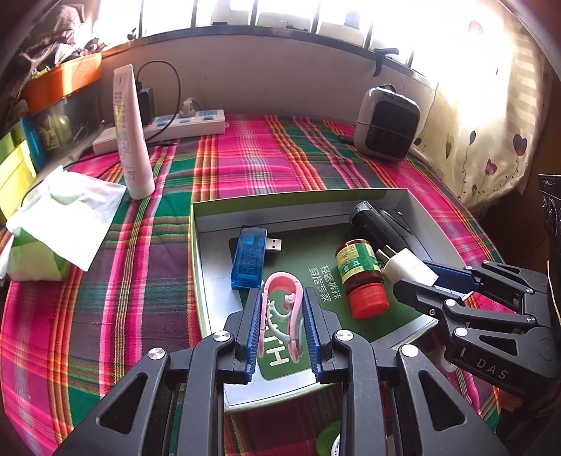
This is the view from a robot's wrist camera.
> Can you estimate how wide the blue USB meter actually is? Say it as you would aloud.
twenty-one millimetres
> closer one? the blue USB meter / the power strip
the blue USB meter
